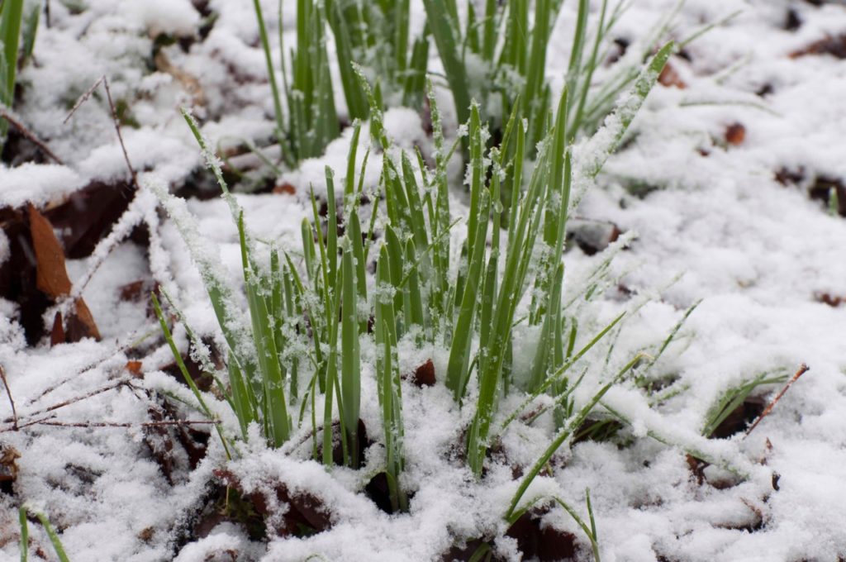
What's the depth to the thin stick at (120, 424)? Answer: Depth: 0.36 meters.
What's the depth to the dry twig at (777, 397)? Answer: Depth: 0.41 meters.
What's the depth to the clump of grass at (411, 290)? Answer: Depth: 0.39 meters.
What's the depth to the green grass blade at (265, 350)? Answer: Depth: 0.35 meters.
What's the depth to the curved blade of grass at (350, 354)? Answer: Depth: 0.35 meters.
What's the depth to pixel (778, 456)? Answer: Depth: 0.41 meters.
